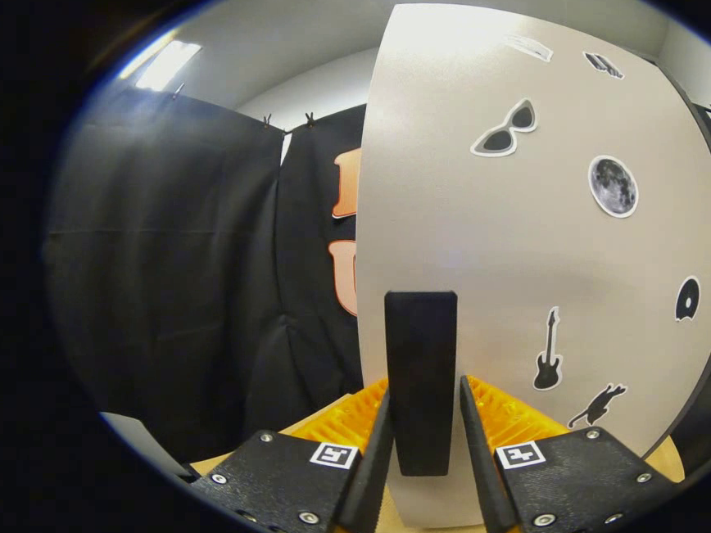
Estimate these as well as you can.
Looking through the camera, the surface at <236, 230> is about 1003 millimeters away.
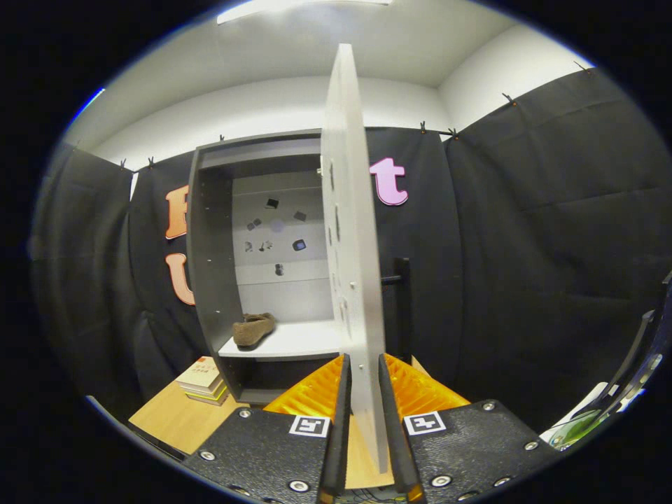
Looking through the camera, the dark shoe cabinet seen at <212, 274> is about 585 millimeters away.
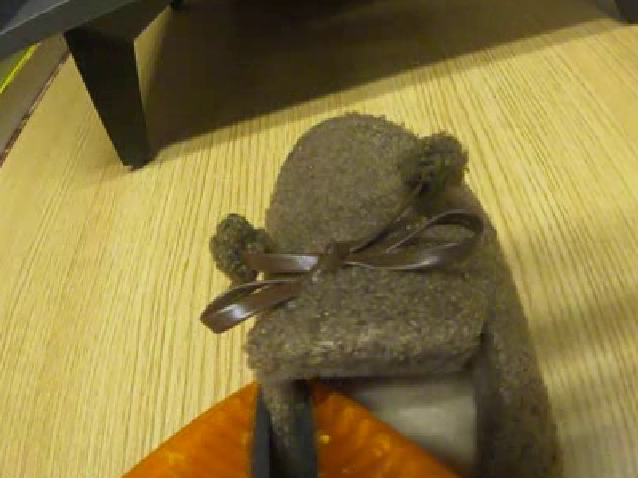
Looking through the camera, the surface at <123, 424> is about 202 millimeters away.
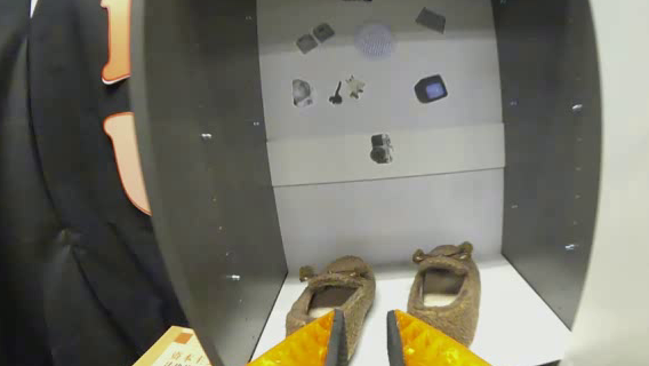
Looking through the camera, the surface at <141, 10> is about 227 millimeters away.
